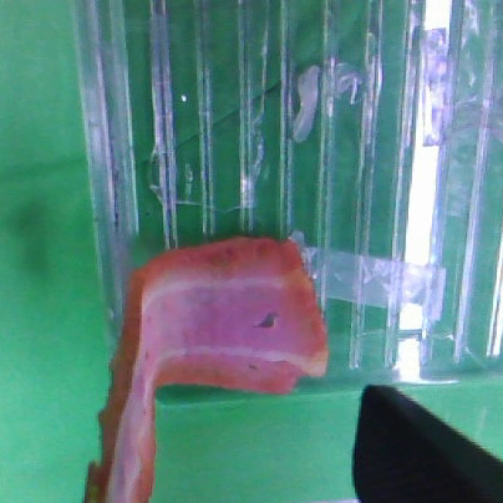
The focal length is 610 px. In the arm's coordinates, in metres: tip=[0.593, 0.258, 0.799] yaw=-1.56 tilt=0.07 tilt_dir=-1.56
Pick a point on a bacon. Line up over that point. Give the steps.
Bacon: pixel (220, 314)
Where the gripper would land: (155, 324)
Error right in the image ≈ 0.019 m
Error up in the image ≈ -0.001 m
Image right, in the arm's axes = (cos(yaw), sin(yaw)) = (cos(-1.56), sin(-1.56)) = (0.011, -1.000)
Image up, in the arm's axes = (-sin(yaw), cos(yaw)) = (1.000, 0.011)
Move = error right × image right + error up × image up = 0.019 × (0.011, -1.000) + (-0.001) × (1.000, 0.011) = (-0.001, -0.019) m
Target = tip + move = (0.593, 0.258) + (-0.001, -0.019) = (0.592, 0.239) m
Length of the move = √((-0.001)² + (-0.019)²) = 0.019 m
Already lined up (within 0.02 m)? 0.019 < 0.02, so yes
